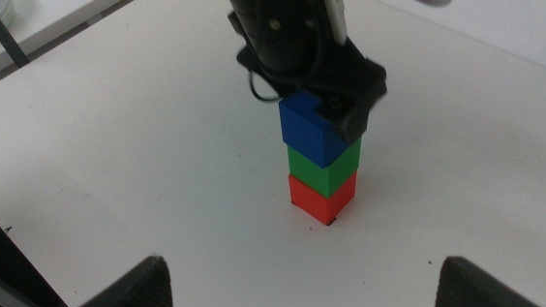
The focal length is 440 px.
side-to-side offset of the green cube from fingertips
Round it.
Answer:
3 cm right.
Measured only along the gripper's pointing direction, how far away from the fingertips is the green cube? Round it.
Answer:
About 27 cm.
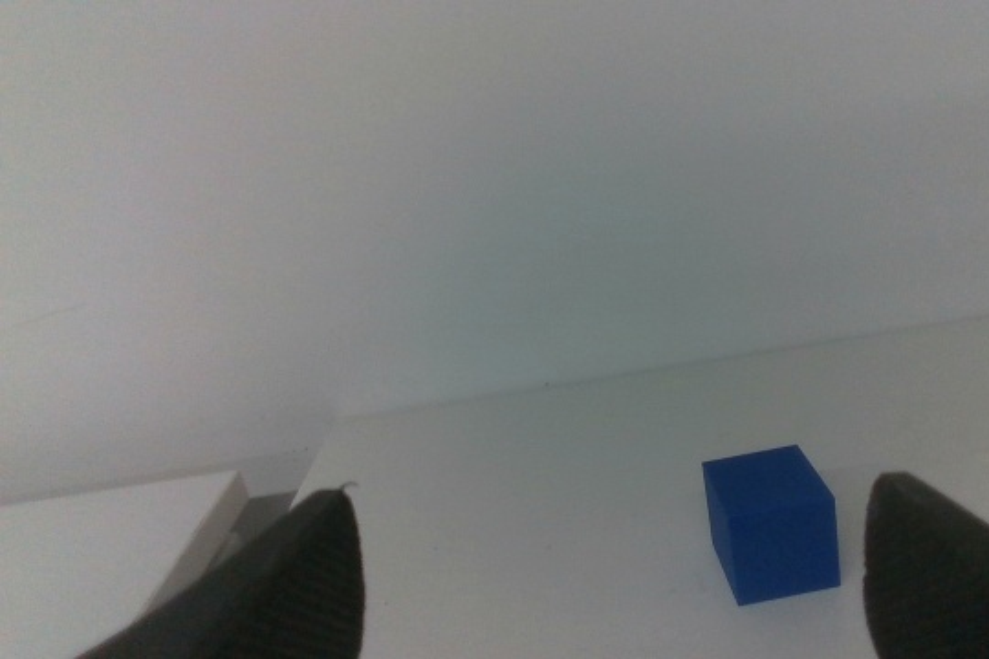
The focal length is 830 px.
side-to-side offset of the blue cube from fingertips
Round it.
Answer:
8 cm right.
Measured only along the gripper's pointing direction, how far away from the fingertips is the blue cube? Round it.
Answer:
About 23 cm.
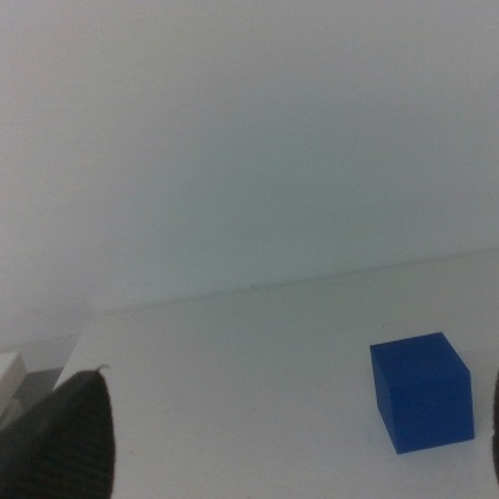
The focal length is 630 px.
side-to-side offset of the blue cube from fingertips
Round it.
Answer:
8 cm right.
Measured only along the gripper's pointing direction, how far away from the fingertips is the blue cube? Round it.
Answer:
About 23 cm.
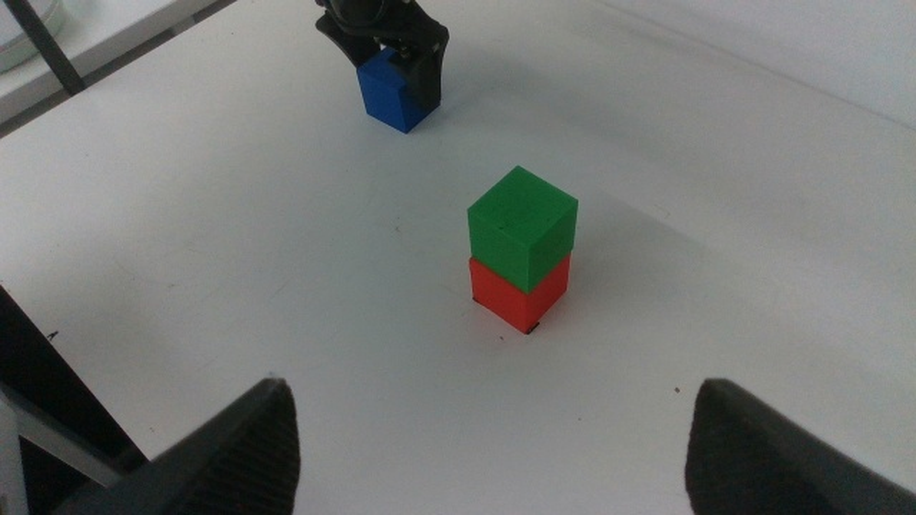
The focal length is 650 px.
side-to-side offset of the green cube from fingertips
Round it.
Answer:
3 cm right.
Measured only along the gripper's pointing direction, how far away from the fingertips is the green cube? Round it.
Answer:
About 28 cm.
